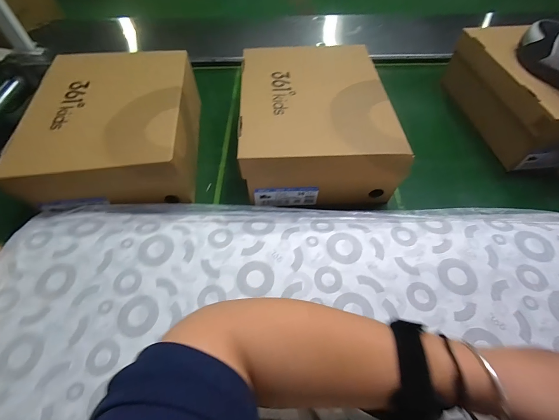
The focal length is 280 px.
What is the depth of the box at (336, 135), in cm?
50.2
